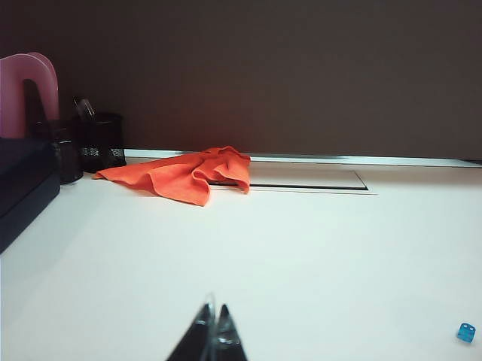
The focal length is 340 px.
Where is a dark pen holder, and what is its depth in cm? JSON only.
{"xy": [99, 133], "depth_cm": 63.8}
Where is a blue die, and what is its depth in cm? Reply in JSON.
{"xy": [465, 334], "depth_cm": 30.9}
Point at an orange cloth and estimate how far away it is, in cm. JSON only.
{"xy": [178, 178], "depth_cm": 61.0}
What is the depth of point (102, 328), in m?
0.315
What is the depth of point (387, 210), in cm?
54.4
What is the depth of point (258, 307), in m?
0.344
